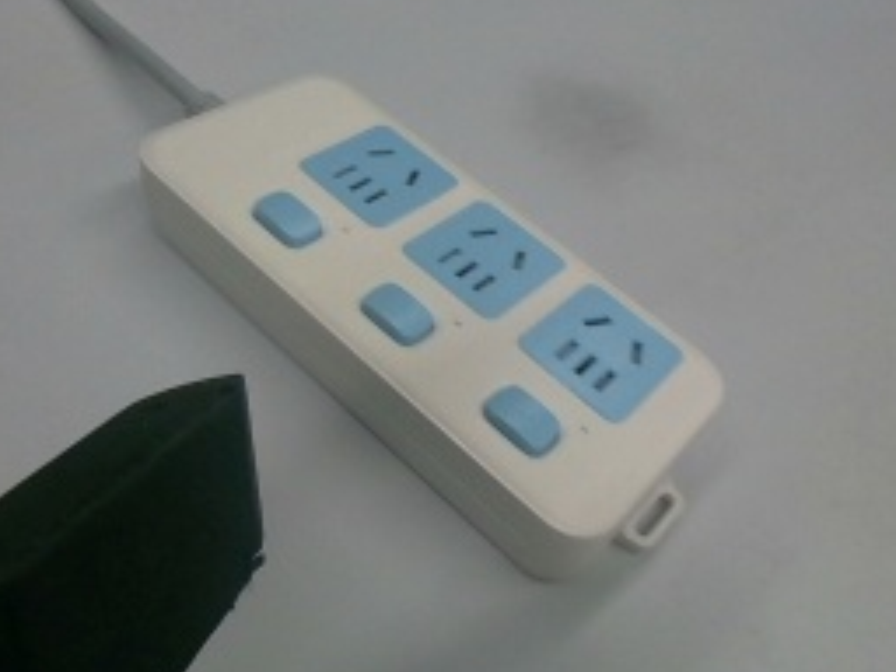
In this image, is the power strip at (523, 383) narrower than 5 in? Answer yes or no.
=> yes
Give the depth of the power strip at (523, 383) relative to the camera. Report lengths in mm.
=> 189
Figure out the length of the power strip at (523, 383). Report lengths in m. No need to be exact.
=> 0.18
